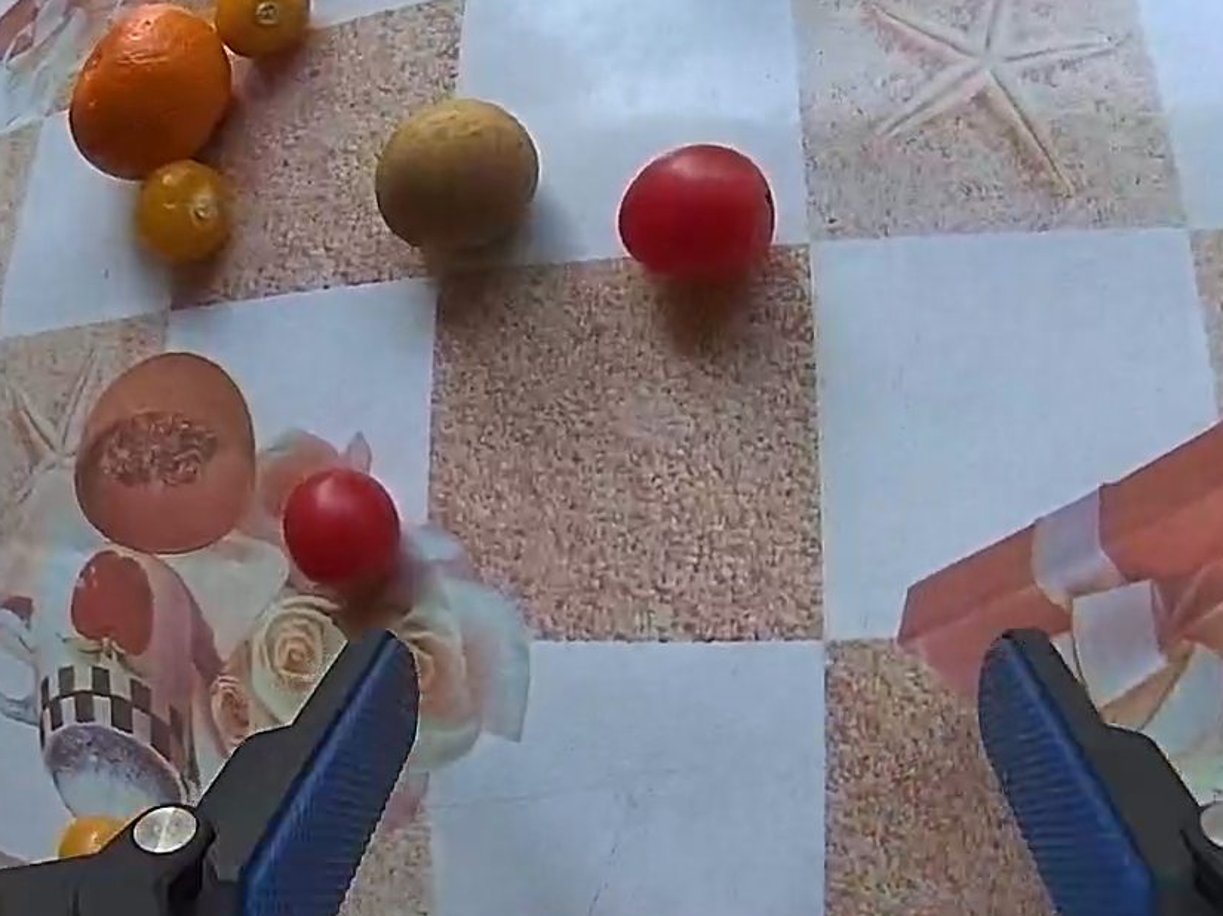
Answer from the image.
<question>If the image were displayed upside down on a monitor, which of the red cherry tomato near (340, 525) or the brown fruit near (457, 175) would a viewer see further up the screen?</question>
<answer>the red cherry tomato</answer>
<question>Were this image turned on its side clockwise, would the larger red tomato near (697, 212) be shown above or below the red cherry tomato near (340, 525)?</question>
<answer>below</answer>
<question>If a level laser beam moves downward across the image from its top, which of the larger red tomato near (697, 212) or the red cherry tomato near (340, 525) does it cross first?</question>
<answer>the larger red tomato</answer>
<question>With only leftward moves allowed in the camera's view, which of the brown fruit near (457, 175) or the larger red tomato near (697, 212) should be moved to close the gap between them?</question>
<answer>the larger red tomato</answer>
